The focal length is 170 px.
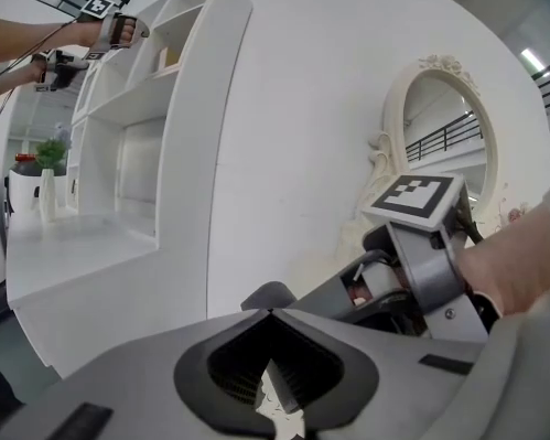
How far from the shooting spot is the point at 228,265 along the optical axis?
63.5 cm

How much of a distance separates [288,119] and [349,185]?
308 mm

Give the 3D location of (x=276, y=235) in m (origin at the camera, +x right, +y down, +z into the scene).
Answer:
(0.004, 0.054, 0.581)

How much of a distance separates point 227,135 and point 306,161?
0.314 meters

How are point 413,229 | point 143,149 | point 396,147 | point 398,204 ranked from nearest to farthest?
point 413,229, point 398,204, point 396,147, point 143,149

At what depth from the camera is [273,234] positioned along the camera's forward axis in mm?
582

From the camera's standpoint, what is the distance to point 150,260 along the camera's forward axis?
0.365m

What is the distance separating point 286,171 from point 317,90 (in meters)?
0.315

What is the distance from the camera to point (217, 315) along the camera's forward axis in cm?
68.2

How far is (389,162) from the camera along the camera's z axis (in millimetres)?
439

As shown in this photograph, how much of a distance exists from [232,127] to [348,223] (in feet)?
1.763

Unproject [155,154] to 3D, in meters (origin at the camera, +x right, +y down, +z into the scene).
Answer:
(-0.556, -0.309, 0.651)

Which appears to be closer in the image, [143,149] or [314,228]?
[314,228]

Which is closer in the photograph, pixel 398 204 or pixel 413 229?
pixel 413 229

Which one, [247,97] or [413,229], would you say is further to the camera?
[247,97]

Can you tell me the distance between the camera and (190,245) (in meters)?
0.524

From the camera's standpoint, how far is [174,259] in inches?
17.97

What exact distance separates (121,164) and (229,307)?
0.975 m

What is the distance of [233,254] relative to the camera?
625 millimetres

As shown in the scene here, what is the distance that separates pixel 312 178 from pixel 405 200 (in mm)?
449

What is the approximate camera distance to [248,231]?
0.601 meters

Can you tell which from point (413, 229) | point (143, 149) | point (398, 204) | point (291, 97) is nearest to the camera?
point (413, 229)

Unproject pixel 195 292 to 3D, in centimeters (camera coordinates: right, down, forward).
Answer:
(-31.1, 28.6, 58.3)
